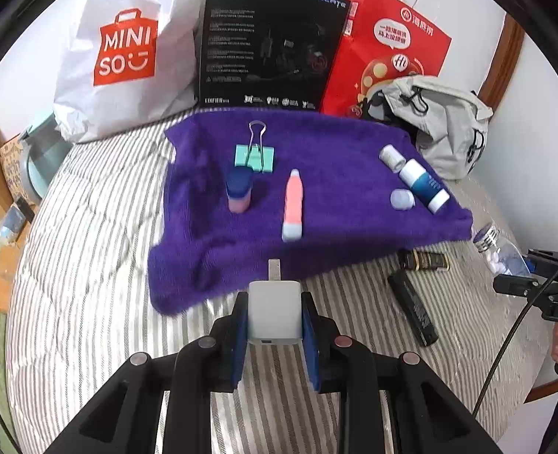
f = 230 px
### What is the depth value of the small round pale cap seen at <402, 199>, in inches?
Its depth is about 9.3 in.

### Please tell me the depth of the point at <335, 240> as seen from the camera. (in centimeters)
Somewhere near 16.3 cm.

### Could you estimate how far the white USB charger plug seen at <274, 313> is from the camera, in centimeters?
The white USB charger plug seen at <274, 313> sits about 9.7 cm away.

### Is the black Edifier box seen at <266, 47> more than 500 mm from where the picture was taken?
No

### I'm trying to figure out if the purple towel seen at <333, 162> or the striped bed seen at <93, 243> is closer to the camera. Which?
The striped bed is closer to the camera.

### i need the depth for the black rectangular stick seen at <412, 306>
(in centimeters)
16.9 cm.

